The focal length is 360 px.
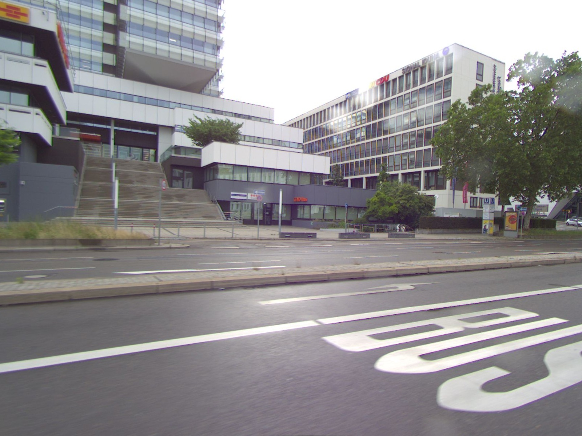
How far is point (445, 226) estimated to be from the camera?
126ft

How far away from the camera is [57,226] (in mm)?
17978

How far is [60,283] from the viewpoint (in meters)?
7.55

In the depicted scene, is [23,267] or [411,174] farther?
[411,174]

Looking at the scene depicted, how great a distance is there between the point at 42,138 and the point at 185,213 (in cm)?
1488

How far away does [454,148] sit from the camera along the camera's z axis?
117ft

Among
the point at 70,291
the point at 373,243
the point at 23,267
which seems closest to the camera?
the point at 70,291

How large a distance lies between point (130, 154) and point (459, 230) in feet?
165

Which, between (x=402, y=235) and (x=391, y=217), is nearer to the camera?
(x=402, y=235)

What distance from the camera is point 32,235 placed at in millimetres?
16379

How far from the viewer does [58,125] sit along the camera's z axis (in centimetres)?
5730

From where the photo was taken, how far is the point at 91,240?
1712cm

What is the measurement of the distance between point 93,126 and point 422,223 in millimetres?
52599

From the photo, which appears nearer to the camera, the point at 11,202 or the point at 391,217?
the point at 11,202

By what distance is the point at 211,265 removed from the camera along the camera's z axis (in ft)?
38.1

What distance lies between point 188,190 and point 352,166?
39.3m

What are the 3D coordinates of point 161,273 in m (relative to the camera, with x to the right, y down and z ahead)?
(-3.50, 1.45, 9.92)

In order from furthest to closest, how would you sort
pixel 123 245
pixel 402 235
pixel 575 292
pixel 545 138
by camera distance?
1. pixel 545 138
2. pixel 402 235
3. pixel 123 245
4. pixel 575 292

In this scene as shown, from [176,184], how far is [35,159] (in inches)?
657

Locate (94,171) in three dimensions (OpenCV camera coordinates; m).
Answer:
(-23.92, -5.45, 45.24)

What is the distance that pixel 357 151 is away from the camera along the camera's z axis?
72.9 m

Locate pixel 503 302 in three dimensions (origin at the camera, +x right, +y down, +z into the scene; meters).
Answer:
(4.15, 1.58, 6.74)

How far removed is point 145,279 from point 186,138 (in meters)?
56.2
